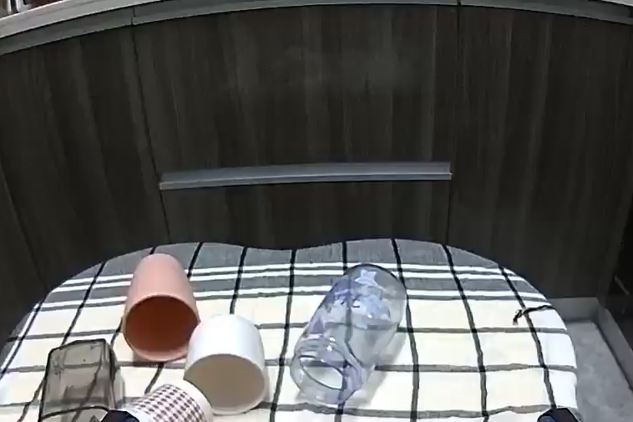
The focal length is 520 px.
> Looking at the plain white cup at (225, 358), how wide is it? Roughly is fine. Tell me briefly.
roughly 6 centimeters
